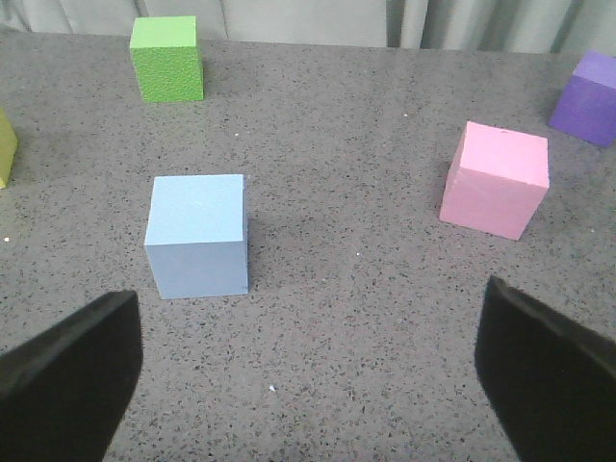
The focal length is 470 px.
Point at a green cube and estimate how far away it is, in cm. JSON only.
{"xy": [166, 53], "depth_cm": 44.9}
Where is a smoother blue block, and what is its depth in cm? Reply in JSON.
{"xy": [197, 223], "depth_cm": 29.8}
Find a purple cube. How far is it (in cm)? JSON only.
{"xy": [584, 113], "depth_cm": 45.7}
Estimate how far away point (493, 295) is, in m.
0.10
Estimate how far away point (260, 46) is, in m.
0.57
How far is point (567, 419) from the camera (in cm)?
7.4
